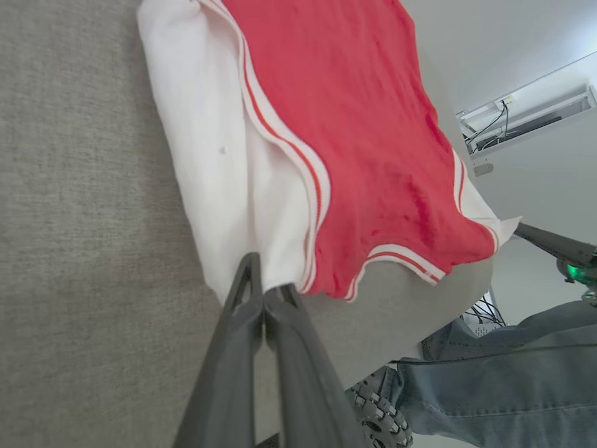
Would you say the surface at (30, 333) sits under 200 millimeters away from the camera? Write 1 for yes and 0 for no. 1
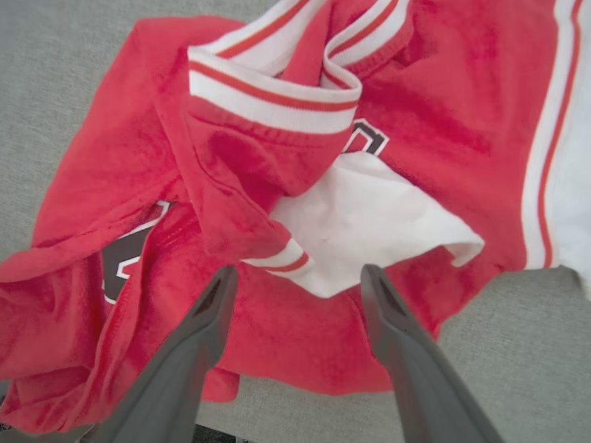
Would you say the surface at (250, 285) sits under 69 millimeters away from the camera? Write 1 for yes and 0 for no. 0
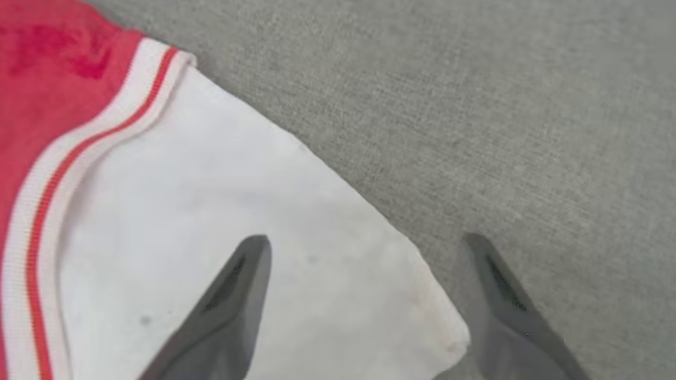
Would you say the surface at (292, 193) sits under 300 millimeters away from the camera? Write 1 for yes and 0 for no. 1
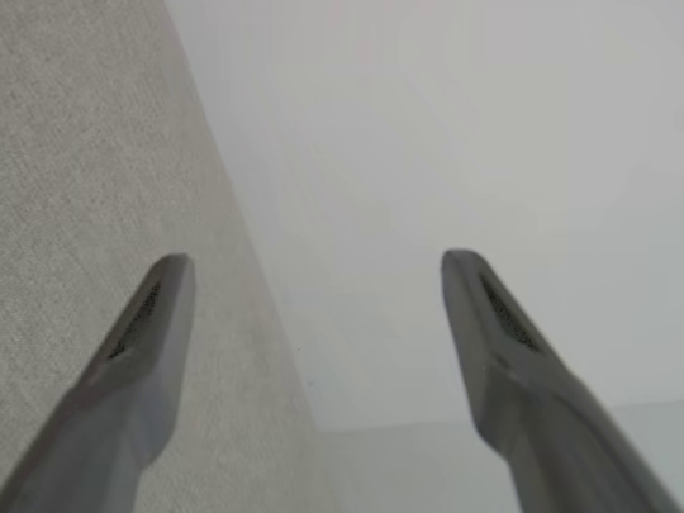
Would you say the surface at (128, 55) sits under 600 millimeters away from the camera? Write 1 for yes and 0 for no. 1
